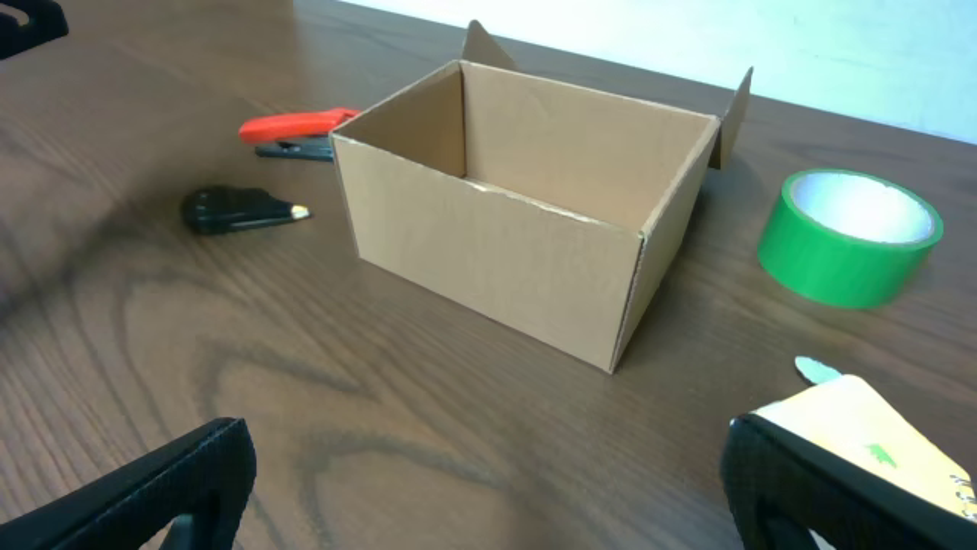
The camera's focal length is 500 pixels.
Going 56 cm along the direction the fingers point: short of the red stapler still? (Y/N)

N

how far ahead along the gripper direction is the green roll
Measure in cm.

19.5 cm

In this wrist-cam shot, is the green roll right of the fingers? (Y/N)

Y

